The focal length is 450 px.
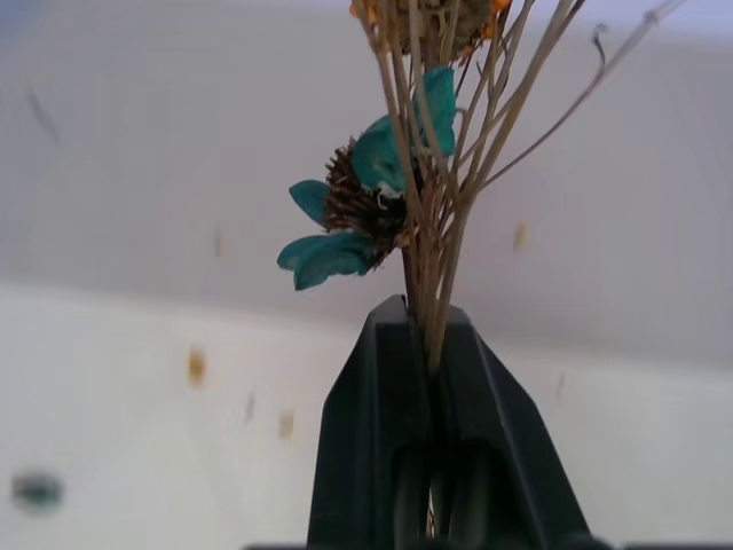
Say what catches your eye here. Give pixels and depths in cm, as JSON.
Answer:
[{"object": "teal bloom", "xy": [369, 188], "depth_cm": 9.5}]

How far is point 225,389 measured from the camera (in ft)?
0.80

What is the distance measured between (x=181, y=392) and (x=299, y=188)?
0.18m

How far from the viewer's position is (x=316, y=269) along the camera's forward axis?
0.327 ft

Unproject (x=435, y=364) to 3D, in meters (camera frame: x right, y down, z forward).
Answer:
(0.011, 0.014, 0.072)

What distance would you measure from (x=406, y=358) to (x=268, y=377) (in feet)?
0.64

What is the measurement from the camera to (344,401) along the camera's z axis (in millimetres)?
68

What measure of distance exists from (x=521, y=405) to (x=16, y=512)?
0.24 metres

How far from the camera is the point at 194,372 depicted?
0.25 metres

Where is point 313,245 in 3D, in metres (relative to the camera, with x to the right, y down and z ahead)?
(-0.012, -0.007, 0.100)

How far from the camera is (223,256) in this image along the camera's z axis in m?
0.30

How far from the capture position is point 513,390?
6.9cm

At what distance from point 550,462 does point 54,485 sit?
0.782ft

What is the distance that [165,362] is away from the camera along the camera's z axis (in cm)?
25.3

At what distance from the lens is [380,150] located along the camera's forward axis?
0.09 m
